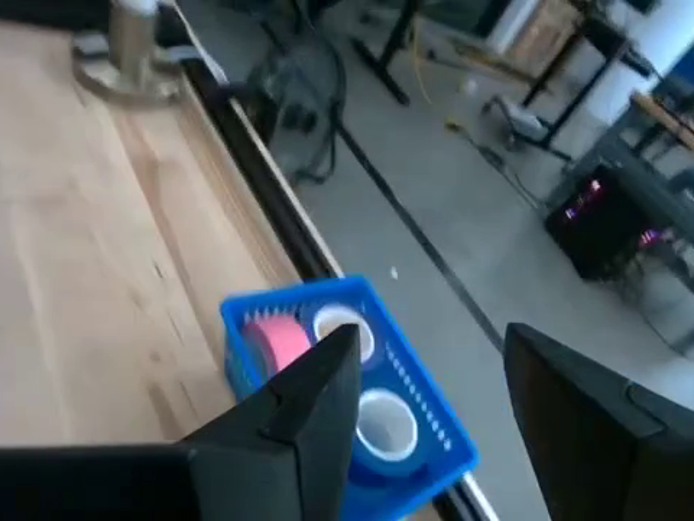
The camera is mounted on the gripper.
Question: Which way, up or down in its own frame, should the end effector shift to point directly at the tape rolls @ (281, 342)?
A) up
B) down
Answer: B

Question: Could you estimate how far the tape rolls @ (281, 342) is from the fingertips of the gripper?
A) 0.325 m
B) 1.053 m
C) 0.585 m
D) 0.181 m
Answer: D

